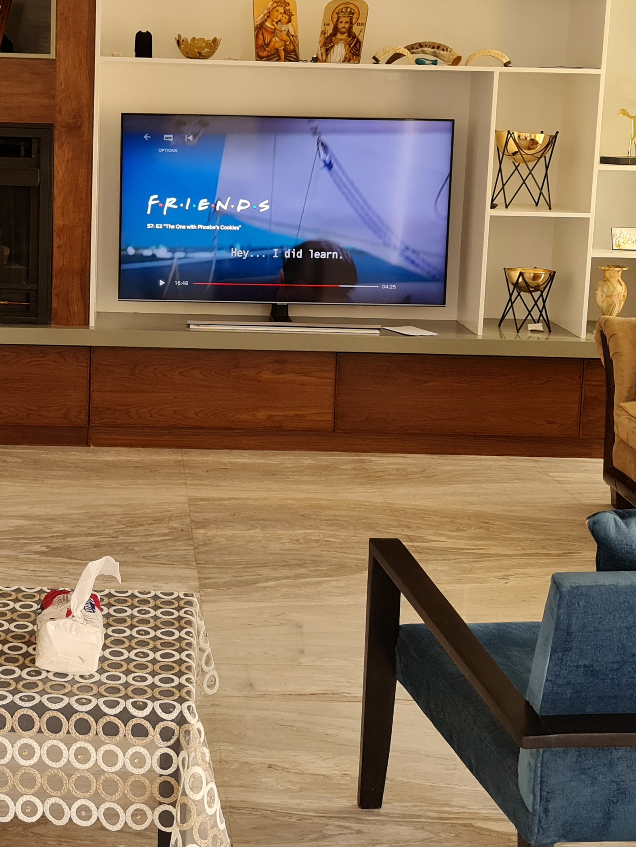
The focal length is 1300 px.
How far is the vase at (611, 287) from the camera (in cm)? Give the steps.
Endpoints: (611, 265), (611, 316)
Physical size ~ 22.9 cm
Size in the image = 316 - 265 = 51 px
Depth = focal length * physical size / size in the image = 1300 * 22.9 / 51 = 583.7 cm
